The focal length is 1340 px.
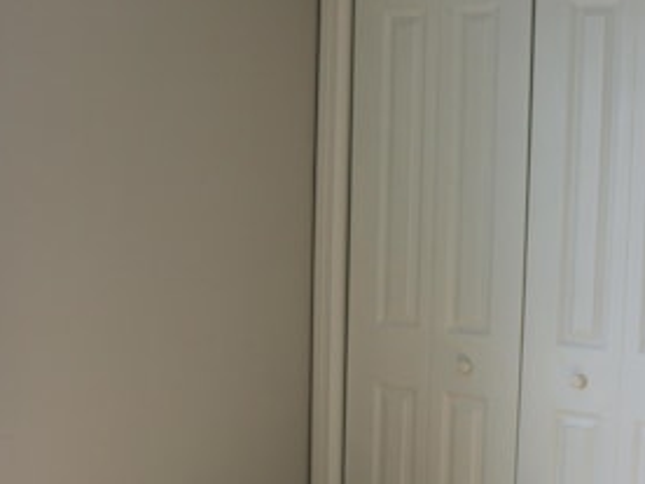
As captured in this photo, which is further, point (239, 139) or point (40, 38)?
point (239, 139)

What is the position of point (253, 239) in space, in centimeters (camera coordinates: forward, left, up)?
(384, 20, 1)

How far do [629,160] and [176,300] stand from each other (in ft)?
4.10

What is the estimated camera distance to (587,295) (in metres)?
3.56

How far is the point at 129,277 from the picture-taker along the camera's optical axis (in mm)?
3452

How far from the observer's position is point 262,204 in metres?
3.86

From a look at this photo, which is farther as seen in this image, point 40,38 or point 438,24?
point 438,24

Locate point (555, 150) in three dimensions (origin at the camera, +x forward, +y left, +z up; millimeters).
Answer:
(3606, -623, 243)

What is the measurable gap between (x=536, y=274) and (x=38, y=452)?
1405 millimetres

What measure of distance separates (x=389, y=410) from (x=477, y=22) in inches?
45.6

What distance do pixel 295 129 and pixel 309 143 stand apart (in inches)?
3.1

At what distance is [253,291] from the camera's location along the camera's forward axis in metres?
3.85

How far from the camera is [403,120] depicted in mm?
3912

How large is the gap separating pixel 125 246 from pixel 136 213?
3.7 inches

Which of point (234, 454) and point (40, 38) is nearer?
point (40, 38)

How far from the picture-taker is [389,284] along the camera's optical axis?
3.97 m

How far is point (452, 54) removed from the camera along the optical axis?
3810 millimetres

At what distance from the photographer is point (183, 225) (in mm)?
3601

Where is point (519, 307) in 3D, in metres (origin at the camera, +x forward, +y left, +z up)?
(3.69, -0.55, -0.18)

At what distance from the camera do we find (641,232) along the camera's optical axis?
3.46 meters

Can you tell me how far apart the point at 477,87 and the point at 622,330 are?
79 cm
